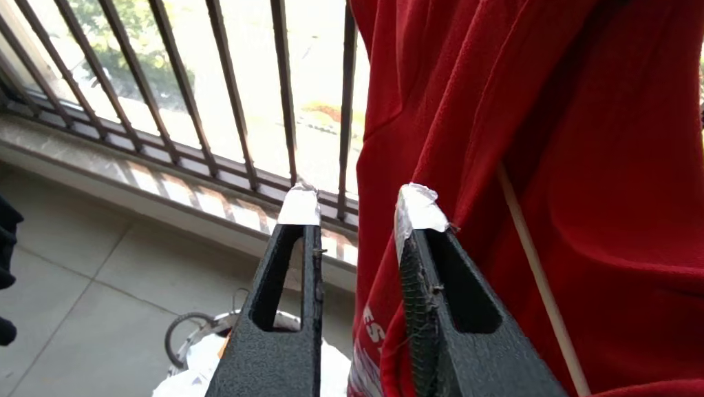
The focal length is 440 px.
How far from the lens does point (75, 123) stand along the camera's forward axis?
1.345 metres

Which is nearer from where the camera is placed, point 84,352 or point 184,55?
point 184,55

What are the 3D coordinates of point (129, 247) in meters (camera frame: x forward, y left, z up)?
(1.456, 0.760, -0.165)

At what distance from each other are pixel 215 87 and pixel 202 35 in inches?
5.35

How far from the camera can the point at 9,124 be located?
4.596 feet

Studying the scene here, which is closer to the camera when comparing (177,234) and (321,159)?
(321,159)

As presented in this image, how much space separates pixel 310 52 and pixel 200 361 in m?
0.692

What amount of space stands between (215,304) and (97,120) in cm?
66.3

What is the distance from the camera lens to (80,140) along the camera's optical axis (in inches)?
53.53

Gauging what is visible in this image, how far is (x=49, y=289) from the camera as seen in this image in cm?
136.9

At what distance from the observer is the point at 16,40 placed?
3.741ft

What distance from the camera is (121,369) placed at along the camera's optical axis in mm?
1243

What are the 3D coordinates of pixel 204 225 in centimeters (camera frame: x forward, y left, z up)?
(130.9, 44.7, -7.9)

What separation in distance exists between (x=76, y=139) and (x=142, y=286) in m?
0.514

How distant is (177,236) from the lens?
4.856 ft

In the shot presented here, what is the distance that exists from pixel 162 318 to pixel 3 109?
86.5cm

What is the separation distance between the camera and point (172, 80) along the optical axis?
103.4 cm

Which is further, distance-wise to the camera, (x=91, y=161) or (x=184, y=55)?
(x=91, y=161)

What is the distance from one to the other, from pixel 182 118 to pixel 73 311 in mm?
739

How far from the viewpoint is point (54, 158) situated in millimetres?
1328

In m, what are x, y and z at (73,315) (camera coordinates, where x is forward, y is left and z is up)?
(1.327, 0.881, -0.368)
